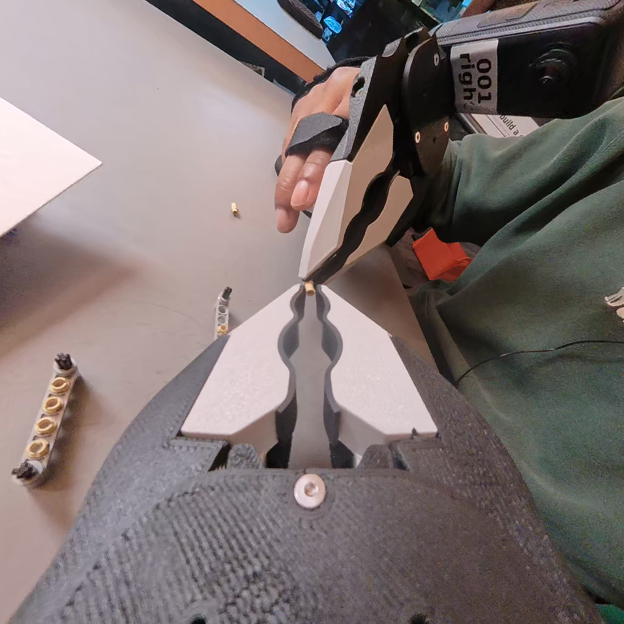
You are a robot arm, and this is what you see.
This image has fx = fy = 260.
Question: What margin of depth does the spot at pixel (566, 466) have over the spot at pixel (435, 604)?
Answer: Roughly 0.157m.

Question: What margin of depth does the spot at pixel (305, 340) have over the spot at pixel (315, 584)?
Answer: Roughly 0.173m.

Question: Is it more than 0.03m from the camera to the spot at pixel (426, 448)? True or false?
Answer: true

Question: How far from the camera would you say the spot at pixel (110, 470) is?
Answer: Maybe 0.057m.

Question: Say the depth of the spot at pixel (543, 617).
Answer: Roughly 0.037m from the viewpoint.

Question: Distance between the spot at pixel (315, 584) and the spot at pixel (435, 604) please
Answer: About 0.018m, straight-line.

Question: Any idea how far the spot at pixel (543, 617) is from the spot at pixel (426, 448)?
Answer: 0.028m

